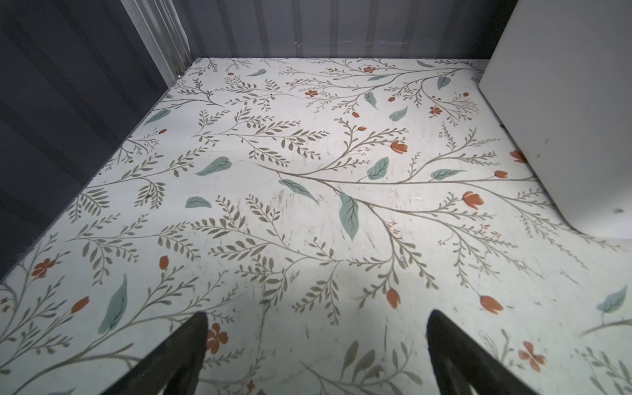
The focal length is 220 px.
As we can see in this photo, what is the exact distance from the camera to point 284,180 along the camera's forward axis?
19.3cm

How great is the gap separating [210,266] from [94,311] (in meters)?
0.071

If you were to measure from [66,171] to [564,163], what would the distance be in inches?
18.18

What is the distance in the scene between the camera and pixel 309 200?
0.593ft

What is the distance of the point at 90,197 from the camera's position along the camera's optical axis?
0.626 feet

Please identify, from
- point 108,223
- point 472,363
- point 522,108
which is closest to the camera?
point 472,363

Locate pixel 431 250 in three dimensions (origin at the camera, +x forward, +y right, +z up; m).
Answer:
(0.153, 0.079, -0.034)

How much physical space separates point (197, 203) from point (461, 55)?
0.429 meters

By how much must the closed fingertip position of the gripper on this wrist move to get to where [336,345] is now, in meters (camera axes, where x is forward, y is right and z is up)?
(0.029, 0.012, -0.026)

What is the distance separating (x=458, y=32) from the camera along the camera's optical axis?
1.087ft

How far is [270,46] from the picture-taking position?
0.369 meters

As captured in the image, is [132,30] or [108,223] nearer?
[108,223]

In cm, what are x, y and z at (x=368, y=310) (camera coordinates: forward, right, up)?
(13.3, 3.1, -6.3)

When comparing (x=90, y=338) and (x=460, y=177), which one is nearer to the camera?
(x=90, y=338)

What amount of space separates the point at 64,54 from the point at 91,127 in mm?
72

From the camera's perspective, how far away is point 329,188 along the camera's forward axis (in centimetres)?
18.7

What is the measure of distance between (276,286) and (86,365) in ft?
0.356

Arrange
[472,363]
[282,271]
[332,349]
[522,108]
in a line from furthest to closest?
[522,108], [282,271], [332,349], [472,363]

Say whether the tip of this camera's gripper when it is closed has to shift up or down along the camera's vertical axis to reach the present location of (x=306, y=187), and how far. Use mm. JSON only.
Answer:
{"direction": "up", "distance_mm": 59}

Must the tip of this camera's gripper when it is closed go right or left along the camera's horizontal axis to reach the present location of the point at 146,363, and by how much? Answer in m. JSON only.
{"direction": "left", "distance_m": 0.050}

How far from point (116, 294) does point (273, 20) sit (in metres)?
0.375

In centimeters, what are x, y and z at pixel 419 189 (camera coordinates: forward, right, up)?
(18.3, 8.5, 0.6)

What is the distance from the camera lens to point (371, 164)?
0.201 m

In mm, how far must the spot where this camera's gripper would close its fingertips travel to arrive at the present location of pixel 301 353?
41

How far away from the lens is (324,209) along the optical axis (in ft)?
0.575

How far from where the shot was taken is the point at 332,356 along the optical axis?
4.74 inches

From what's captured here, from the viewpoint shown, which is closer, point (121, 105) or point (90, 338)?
point (90, 338)
